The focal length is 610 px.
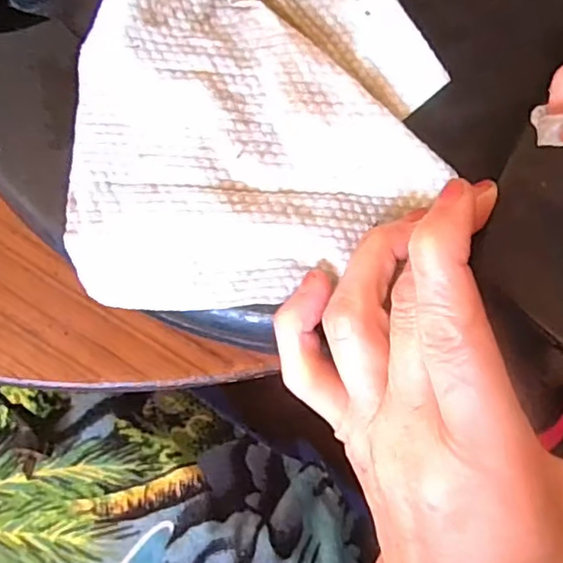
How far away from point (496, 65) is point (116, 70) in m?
0.143

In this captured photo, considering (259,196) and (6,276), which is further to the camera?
(6,276)

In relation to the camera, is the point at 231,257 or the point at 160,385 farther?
the point at 160,385

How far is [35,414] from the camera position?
0.577 metres

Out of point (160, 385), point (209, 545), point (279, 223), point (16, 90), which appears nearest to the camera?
point (279, 223)

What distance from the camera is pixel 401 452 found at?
0.190 metres

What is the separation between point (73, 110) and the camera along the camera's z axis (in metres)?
0.239

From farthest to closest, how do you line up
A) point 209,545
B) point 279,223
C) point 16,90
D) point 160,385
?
point 209,545 > point 160,385 > point 16,90 > point 279,223

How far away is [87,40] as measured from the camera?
0.768ft

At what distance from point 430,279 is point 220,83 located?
111 millimetres

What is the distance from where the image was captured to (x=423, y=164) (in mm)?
215

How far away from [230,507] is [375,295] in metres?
0.444

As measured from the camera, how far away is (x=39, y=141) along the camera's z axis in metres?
0.241

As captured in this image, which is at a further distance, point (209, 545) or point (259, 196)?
point (209, 545)

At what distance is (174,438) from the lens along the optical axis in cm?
61.8

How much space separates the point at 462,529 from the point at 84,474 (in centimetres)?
48.2

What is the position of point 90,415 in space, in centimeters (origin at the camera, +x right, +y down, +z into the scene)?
(-18.1, 12.6, 60.1)

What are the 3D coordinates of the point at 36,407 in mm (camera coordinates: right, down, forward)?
(-228, 117, 595)

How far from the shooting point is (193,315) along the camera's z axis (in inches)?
9.09

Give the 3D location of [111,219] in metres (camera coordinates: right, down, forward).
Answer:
(-0.063, -0.024, 0.232)

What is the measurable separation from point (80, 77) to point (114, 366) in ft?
0.518

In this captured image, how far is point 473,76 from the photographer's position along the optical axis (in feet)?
0.718

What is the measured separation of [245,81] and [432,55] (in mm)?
70
